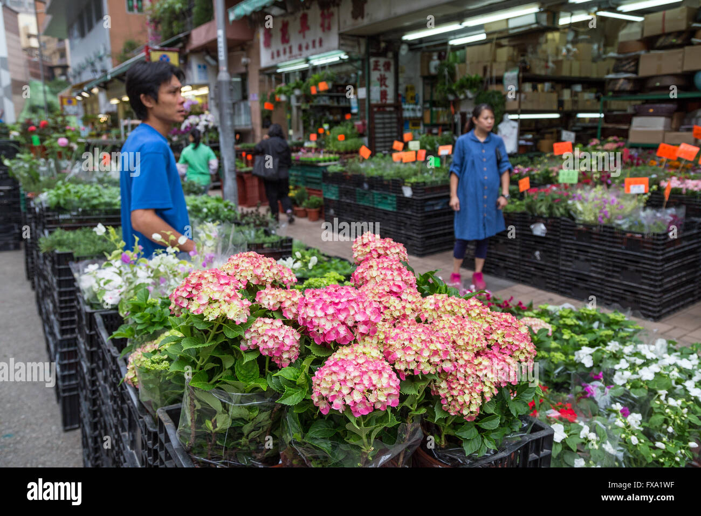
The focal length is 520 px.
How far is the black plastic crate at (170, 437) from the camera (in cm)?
137.9
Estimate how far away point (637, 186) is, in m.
4.98
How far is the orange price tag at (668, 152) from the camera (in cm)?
540.2
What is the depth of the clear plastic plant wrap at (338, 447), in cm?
114.5
